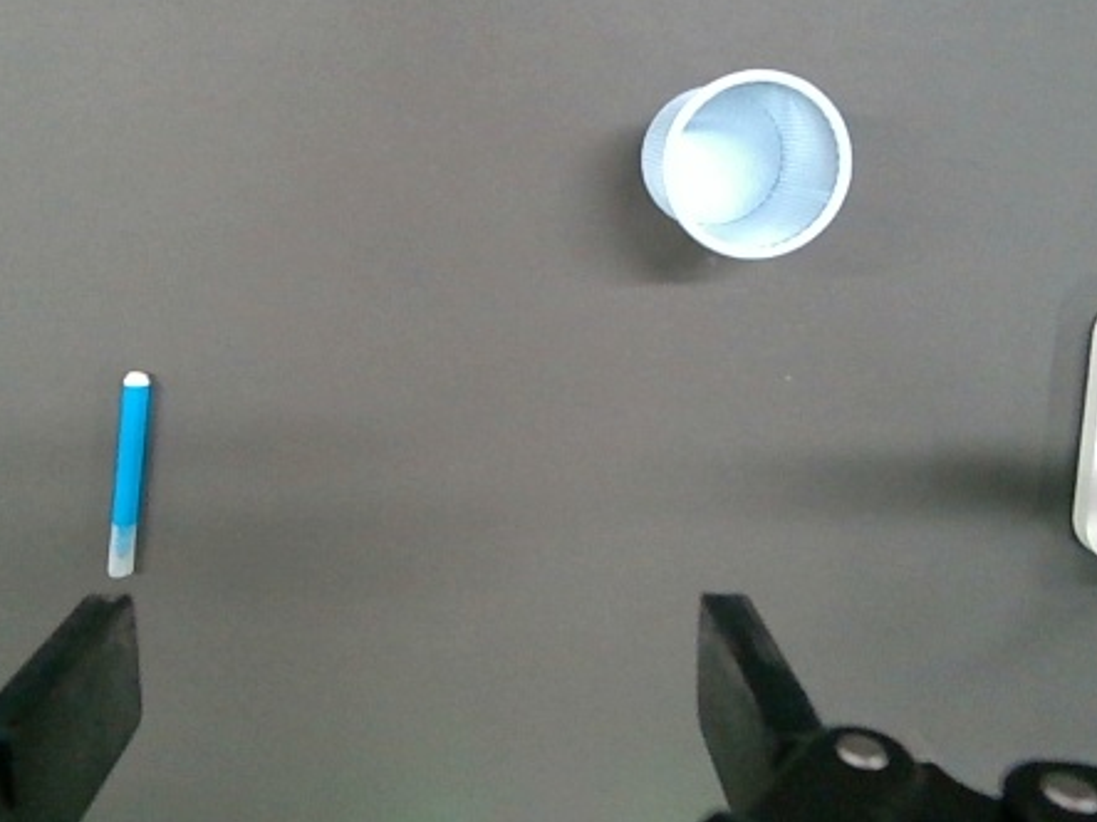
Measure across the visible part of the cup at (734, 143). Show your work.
Real size ≈ 9.3 cm
Opposite edges: (685, 94), (821, 231)
Size in pixels = √((821 - 685)² + (231 - 94)²) = 193 px
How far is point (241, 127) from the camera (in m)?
0.557
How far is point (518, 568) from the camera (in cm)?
60.0
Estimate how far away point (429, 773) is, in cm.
62.7
